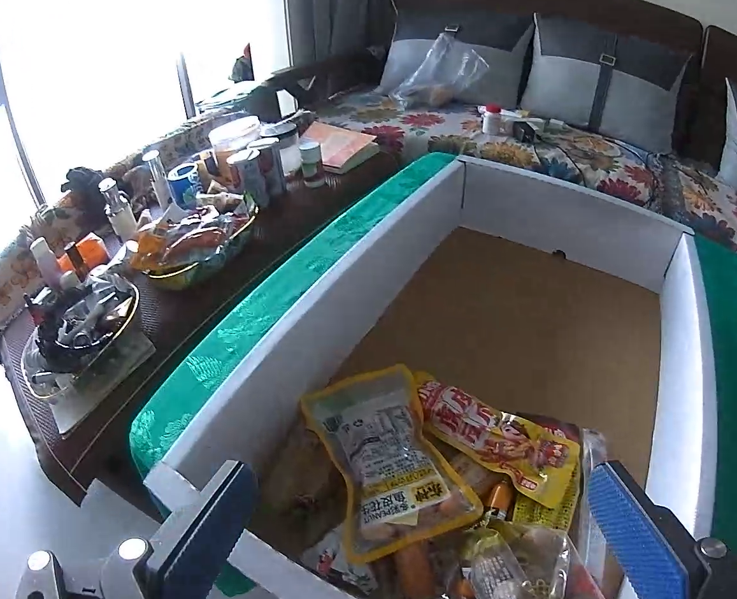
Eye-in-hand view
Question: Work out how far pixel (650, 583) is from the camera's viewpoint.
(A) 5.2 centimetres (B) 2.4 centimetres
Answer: (A)

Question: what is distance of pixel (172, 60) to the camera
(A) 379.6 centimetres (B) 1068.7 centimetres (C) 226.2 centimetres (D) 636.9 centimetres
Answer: (C)

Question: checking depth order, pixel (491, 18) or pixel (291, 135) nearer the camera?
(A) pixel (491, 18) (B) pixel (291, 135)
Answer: (B)

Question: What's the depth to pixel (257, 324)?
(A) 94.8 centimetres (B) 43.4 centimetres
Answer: (B)

